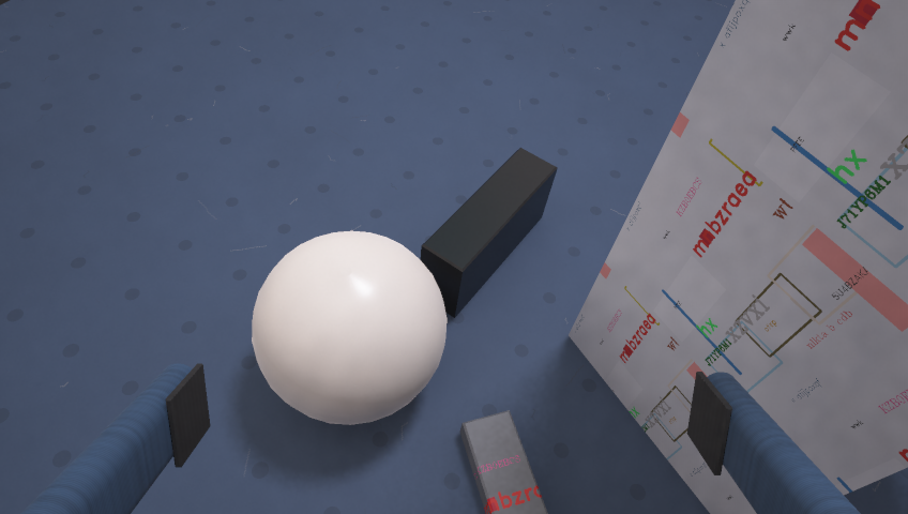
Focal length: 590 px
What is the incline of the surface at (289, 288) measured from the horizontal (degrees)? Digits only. 35
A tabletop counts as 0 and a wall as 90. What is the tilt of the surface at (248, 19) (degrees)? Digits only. 0
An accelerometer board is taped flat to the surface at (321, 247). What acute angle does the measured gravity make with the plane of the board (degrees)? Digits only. 63
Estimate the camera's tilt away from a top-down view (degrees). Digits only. 37
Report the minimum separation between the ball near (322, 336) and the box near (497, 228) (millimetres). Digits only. 10
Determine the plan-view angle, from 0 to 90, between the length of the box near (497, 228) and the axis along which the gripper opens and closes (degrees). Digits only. 55
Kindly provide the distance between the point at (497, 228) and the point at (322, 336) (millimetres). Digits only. 93
